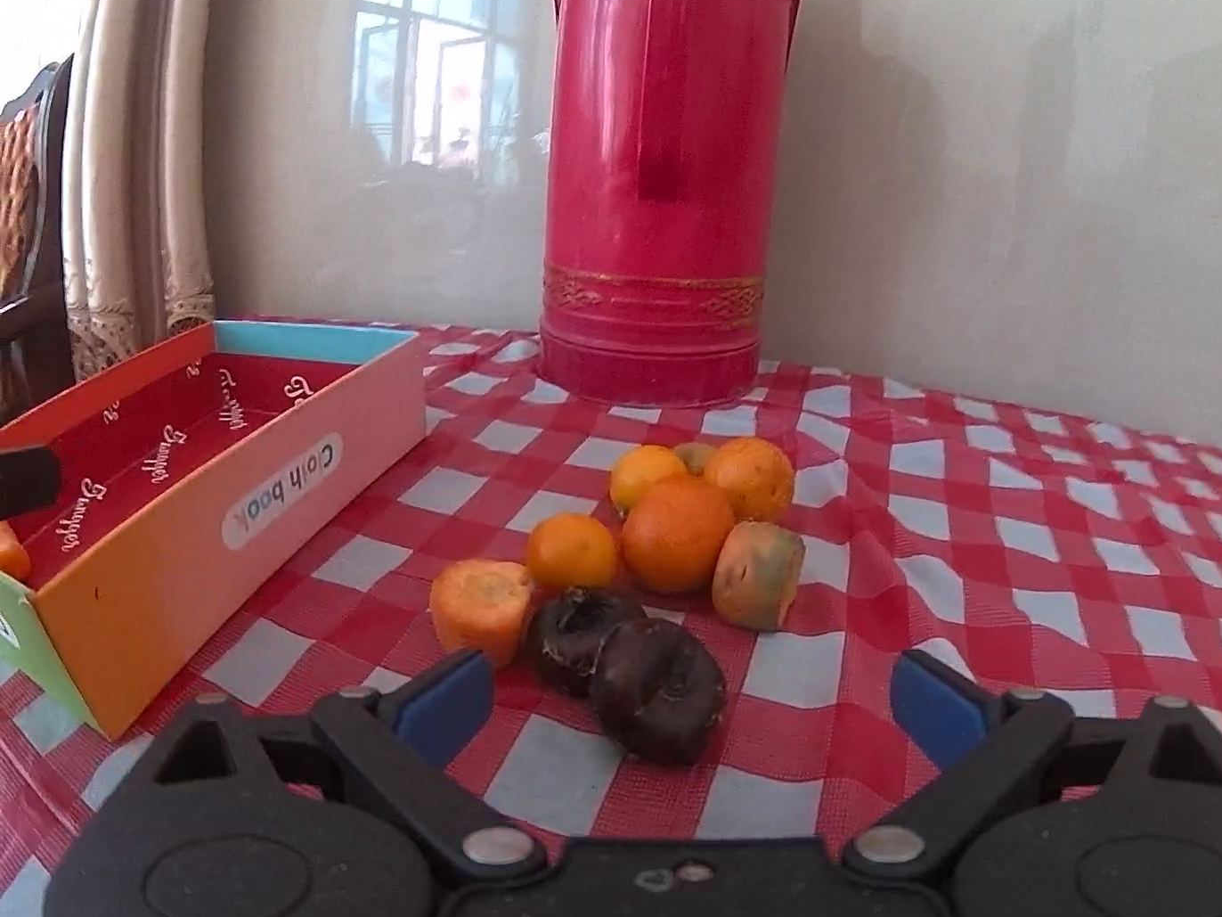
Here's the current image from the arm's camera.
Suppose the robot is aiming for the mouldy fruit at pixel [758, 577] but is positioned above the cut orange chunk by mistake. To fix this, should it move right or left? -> right
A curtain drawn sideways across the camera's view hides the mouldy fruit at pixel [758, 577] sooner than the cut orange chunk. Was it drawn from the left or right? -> right
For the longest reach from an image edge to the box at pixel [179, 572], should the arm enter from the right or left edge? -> right
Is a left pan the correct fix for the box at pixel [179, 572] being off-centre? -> yes
